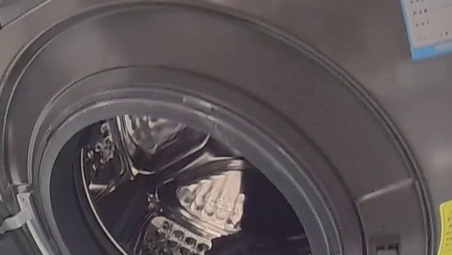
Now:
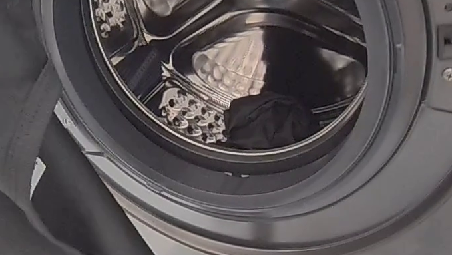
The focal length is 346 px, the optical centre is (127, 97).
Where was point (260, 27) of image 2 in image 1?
[239, 169]
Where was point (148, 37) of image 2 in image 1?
[135, 171]
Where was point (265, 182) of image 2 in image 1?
out of view
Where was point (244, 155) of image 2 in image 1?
out of view
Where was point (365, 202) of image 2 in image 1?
out of view
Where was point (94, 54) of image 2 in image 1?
[85, 211]
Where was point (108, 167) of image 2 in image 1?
out of view
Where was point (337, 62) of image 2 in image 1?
hidden
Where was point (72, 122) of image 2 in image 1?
out of view
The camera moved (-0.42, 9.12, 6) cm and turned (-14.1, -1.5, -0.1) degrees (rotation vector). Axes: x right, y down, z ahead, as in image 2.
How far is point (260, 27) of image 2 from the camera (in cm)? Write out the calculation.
Match in image 1: (239, 169)
Lens distortion: too large to triangulate
Estimated depth ≈ 52.3 cm
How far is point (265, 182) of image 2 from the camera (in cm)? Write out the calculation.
Match in image 1: out of view, so can't triangulate
Estimated depth ≈ 33.1 cm
